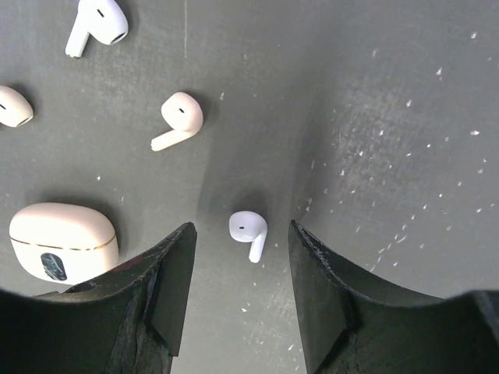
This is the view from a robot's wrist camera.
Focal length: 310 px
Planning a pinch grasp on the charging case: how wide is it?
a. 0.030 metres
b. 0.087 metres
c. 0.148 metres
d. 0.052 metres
d
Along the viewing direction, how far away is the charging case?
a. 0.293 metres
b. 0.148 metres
b
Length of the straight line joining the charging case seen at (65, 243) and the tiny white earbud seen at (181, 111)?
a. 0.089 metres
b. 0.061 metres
a
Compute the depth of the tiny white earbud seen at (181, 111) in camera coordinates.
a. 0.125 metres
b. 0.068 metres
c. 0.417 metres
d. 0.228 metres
a
